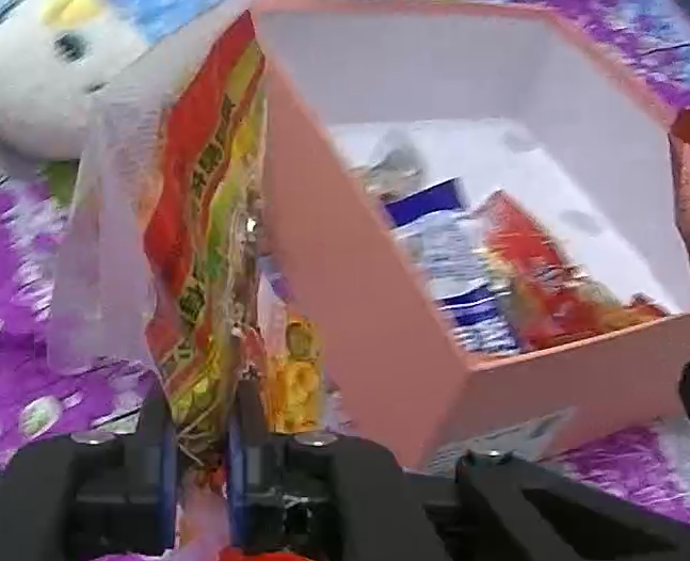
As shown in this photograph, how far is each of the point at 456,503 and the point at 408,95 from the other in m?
0.61

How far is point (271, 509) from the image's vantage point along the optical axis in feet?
0.33

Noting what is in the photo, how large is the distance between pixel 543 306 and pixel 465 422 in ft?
0.53

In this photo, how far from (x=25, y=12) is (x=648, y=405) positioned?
0.48 m

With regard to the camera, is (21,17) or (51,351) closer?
(51,351)

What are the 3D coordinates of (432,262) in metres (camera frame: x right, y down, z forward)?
(0.052, -0.010, 0.477)

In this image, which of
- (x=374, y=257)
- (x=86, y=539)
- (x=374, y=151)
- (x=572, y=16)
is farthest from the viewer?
(x=572, y=16)

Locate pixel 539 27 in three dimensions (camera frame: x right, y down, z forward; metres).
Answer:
(0.180, -0.222, 0.680)

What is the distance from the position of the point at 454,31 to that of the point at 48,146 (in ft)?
1.14

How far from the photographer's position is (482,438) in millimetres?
394

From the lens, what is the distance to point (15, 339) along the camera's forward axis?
41.1 cm

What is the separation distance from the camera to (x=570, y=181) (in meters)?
0.70

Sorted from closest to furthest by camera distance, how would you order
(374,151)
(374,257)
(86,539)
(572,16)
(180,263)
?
(86,539), (180,263), (374,257), (374,151), (572,16)

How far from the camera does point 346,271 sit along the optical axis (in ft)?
1.42

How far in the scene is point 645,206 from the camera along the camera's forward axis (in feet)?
2.04

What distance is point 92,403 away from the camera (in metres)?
0.41

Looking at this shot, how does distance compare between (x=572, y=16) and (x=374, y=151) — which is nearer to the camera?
(x=374, y=151)

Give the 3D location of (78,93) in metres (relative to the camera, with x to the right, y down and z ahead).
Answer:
(-0.171, -0.121, 0.487)

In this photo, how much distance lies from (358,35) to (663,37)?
554mm

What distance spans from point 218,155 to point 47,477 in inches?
2.73

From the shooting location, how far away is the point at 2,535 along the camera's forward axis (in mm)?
75

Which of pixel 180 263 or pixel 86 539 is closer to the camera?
pixel 86 539

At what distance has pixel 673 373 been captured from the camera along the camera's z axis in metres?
0.46
